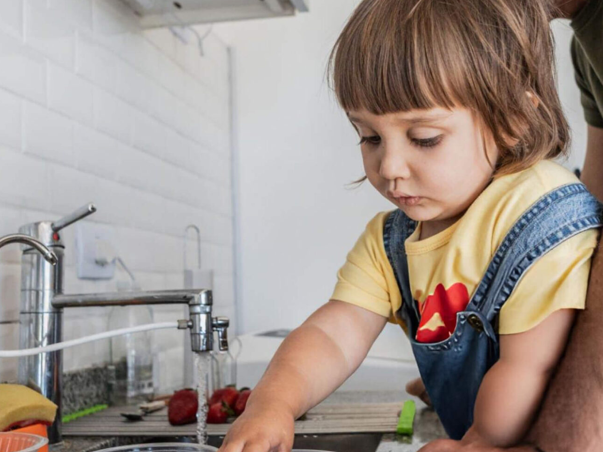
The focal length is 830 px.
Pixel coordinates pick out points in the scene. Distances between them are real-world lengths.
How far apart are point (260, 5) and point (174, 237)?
65 centimetres

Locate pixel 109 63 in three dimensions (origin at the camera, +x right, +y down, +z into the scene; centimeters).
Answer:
(-42, -36, 181)

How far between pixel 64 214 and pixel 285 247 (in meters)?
1.31

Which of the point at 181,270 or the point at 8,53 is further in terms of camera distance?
the point at 181,270

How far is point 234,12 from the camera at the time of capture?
1.99 meters

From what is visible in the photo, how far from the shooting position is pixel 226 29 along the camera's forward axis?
2794 millimetres

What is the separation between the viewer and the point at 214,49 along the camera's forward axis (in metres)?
2.66

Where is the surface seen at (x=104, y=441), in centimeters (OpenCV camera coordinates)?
(-30, 33, 129)

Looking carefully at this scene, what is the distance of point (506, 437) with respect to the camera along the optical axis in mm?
784

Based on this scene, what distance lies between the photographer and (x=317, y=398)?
2.98 feet

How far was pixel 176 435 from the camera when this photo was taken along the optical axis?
4.34 ft

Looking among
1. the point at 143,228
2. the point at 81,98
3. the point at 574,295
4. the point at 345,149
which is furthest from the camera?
the point at 345,149

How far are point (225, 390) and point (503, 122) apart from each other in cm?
81

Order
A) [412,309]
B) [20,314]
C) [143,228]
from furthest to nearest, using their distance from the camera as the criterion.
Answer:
[143,228]
[20,314]
[412,309]

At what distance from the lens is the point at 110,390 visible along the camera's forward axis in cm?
168

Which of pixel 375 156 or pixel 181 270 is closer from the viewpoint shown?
pixel 375 156

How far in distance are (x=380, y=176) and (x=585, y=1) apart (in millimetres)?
551

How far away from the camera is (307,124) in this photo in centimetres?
283

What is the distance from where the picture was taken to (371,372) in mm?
2053

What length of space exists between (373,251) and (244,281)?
1.86m

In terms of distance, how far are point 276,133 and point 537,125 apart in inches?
78.2

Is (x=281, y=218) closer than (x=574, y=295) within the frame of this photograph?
No

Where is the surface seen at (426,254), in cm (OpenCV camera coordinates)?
(14, 3, 92)
